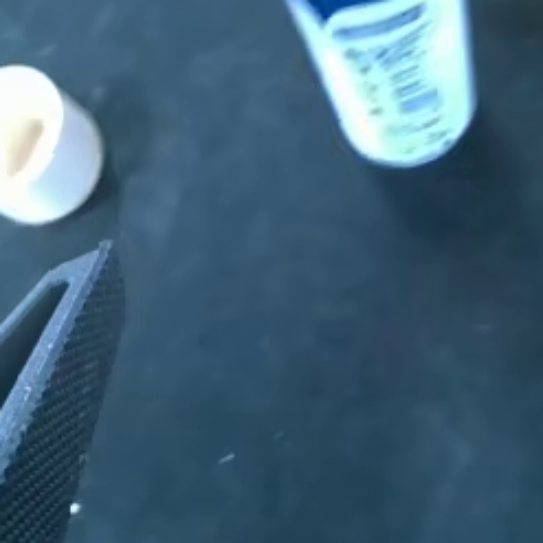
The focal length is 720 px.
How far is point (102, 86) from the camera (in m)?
0.322
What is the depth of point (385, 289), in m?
0.269
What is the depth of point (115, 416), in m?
0.286
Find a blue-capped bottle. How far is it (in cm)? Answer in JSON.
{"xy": [377, 18], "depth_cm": 18.7}
